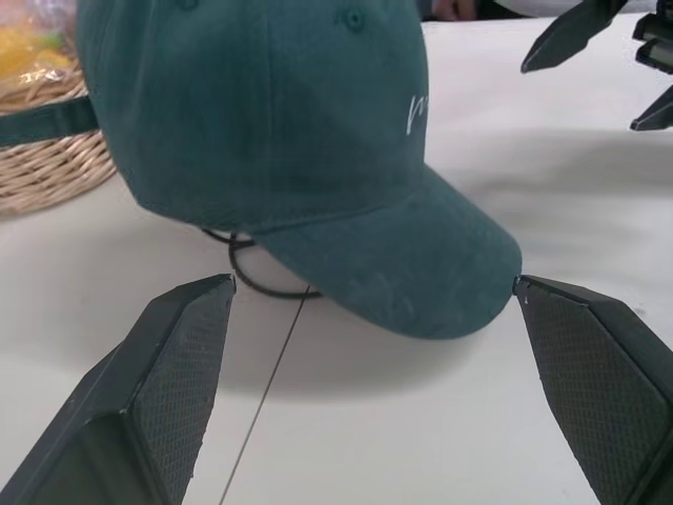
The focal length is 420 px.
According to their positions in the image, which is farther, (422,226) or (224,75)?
(422,226)

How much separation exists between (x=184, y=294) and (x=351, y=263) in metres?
0.109

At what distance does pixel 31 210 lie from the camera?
0.372 metres

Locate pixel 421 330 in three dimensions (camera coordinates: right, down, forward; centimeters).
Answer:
(4.0, 3.6, 19.1)

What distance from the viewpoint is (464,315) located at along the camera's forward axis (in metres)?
0.195

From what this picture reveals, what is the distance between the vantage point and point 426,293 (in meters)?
0.191

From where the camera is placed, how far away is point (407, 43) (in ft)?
0.552

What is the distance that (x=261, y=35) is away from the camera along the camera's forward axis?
13.8cm

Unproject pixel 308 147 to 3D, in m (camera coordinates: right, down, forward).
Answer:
(-0.010, -0.041, 0.159)

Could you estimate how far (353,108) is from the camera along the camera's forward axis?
0.522 ft

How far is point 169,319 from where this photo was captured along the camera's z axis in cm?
7.1

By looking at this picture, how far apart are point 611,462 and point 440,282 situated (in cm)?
13.0

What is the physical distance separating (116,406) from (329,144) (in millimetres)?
126

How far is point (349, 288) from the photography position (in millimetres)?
183

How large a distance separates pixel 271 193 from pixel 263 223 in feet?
0.050

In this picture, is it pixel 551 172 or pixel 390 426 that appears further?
pixel 551 172

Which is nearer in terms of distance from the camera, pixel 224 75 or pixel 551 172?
pixel 224 75

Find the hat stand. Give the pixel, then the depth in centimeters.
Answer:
(253, 276), 27.0 centimeters
